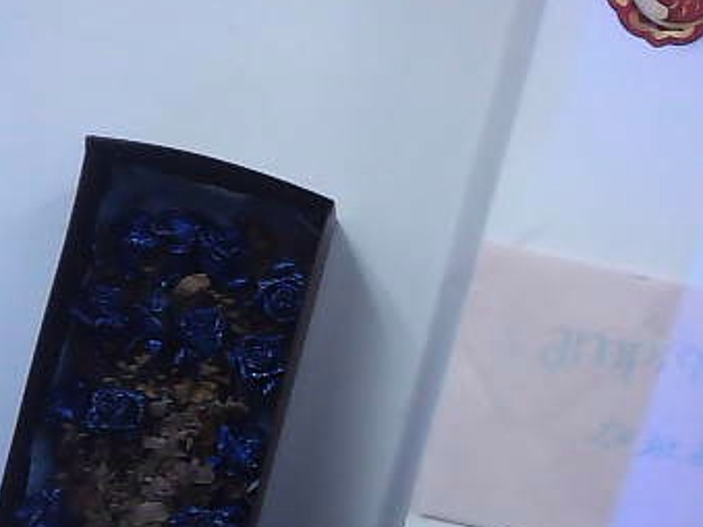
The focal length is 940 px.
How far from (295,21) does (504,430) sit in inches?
15.94

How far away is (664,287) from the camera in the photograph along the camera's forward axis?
687mm

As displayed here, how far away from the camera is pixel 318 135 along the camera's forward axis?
0.86 meters

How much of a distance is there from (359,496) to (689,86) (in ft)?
1.55

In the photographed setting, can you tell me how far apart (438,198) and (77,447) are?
38.7cm

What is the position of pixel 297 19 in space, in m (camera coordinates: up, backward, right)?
(0.217, -0.849, -0.048)

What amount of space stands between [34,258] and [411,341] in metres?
0.36

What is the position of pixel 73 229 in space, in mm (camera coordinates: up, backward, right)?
(29, -776, -231)

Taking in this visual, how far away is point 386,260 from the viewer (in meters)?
0.88

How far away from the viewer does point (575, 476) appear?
2.307 feet

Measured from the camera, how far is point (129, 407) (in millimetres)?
795

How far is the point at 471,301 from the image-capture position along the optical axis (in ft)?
2.27

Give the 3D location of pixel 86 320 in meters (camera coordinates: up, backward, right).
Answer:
(-0.048, -0.789, -0.225)

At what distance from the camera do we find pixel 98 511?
30.53 inches

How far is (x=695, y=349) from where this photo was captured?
69.1 cm

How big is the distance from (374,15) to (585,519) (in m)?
0.46

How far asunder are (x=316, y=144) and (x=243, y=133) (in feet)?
0.22

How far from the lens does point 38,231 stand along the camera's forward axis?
87.8 cm
